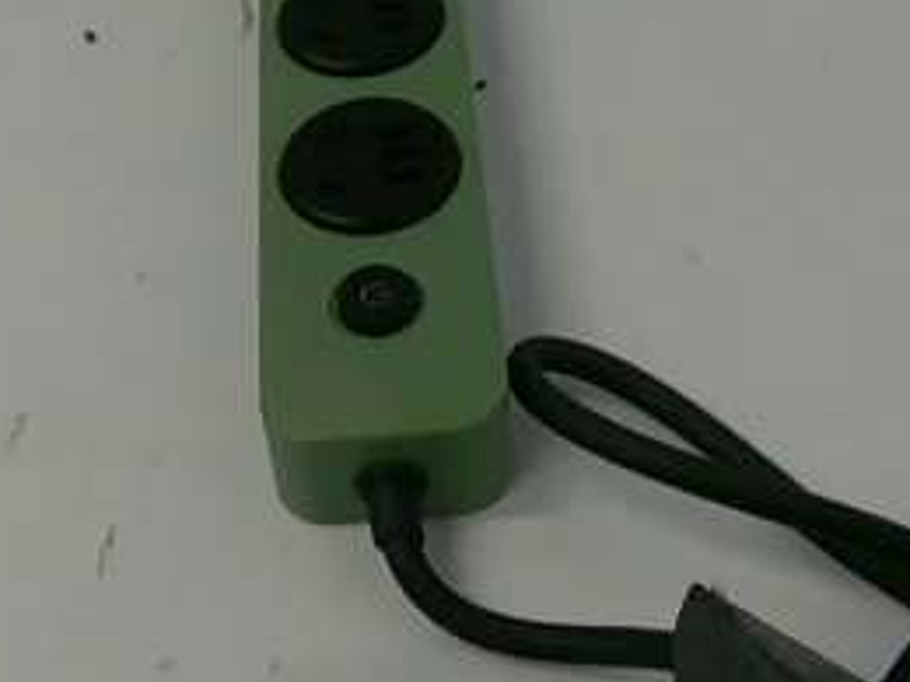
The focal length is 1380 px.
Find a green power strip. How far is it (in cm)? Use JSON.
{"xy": [379, 295], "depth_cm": 26.1}
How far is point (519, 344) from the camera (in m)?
0.27
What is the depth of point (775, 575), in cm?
25.3
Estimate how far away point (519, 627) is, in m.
0.25
